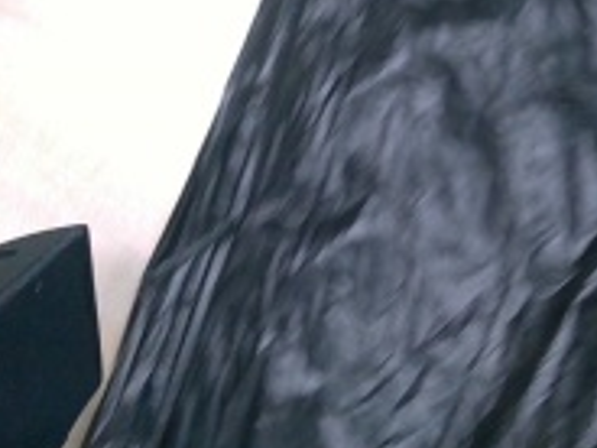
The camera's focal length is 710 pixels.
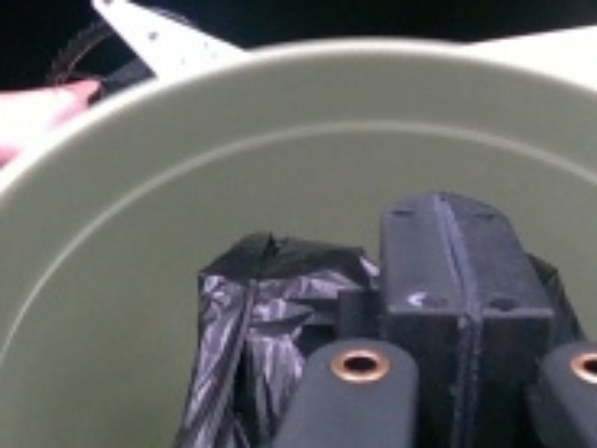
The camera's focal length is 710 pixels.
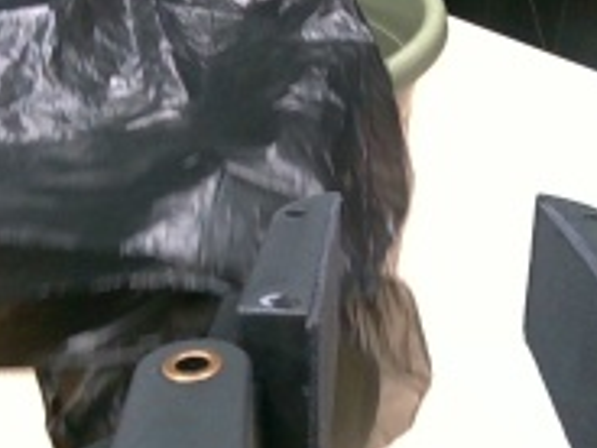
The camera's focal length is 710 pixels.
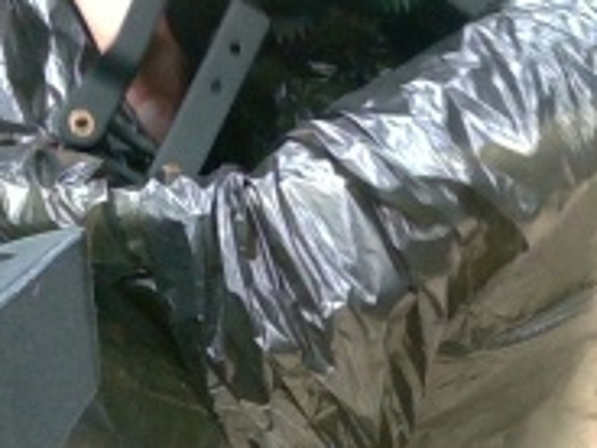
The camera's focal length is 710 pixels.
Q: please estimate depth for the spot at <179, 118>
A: ~16.3 centimeters
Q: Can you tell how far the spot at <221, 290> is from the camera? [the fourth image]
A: ~14.7 centimeters
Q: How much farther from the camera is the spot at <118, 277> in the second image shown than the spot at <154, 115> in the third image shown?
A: 4.1 centimeters
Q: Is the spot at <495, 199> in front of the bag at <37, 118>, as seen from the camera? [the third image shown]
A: No
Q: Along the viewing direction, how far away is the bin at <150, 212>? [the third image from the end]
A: ~23.3 centimeters
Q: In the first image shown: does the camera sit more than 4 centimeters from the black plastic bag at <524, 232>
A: Yes
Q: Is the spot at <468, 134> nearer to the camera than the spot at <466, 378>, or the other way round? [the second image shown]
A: The spot at <466, 378>
